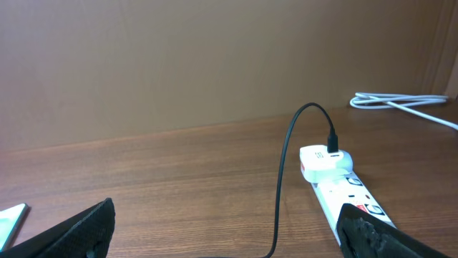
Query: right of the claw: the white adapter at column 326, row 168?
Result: Yes
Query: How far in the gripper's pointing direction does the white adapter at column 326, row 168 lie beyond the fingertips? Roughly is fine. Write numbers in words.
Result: Twenty centimetres
